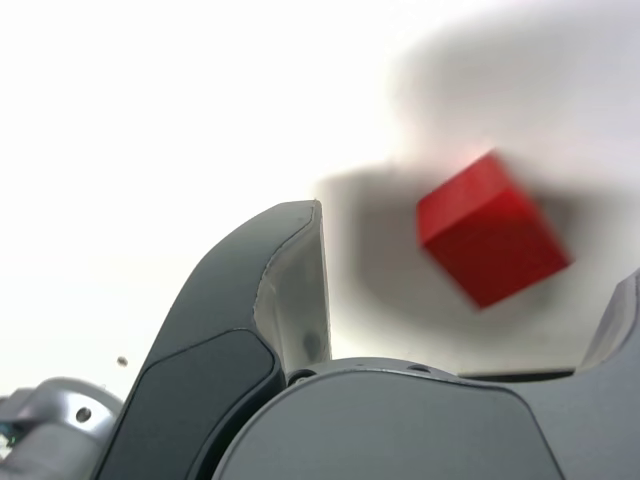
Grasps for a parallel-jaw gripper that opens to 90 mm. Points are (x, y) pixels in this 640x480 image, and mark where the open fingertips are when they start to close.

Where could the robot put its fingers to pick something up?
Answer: [[422, 255], [550, 175]]

